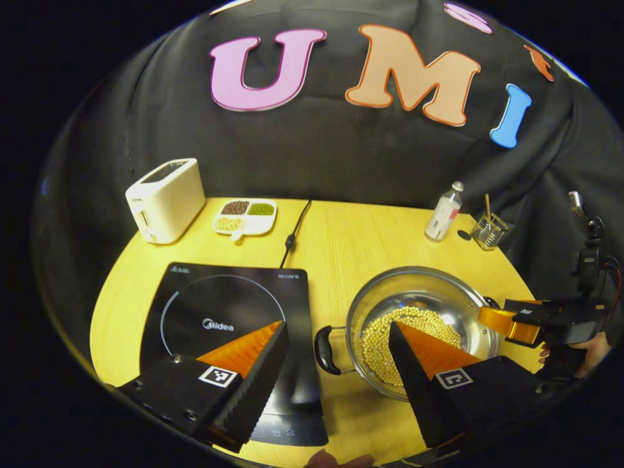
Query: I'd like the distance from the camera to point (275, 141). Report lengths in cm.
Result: approximately 50 cm
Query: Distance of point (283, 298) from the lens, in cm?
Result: approximately 30 cm
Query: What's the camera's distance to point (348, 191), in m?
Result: approximately 0.59 m
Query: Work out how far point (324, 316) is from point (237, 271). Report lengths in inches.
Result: approximately 7 in
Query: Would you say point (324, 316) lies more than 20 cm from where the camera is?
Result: yes
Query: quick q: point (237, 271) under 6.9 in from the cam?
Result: no
